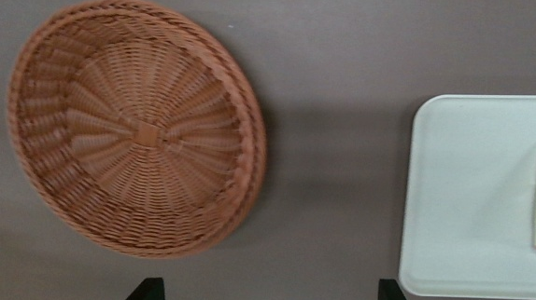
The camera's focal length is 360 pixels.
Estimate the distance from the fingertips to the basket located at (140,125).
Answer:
34.1 centimeters
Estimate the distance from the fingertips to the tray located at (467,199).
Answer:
35.4 centimeters
